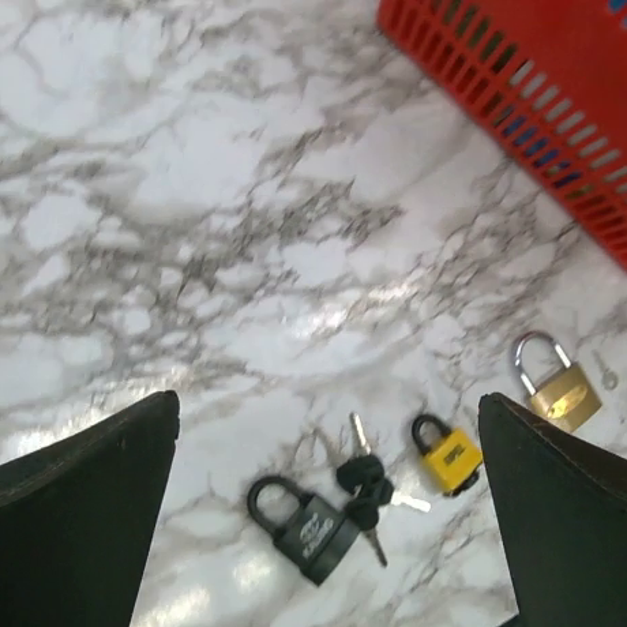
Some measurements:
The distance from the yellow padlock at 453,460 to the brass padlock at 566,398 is fourteen centimetres.
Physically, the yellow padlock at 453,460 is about seven centimetres in length.
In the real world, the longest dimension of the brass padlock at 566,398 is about ten centimetres.
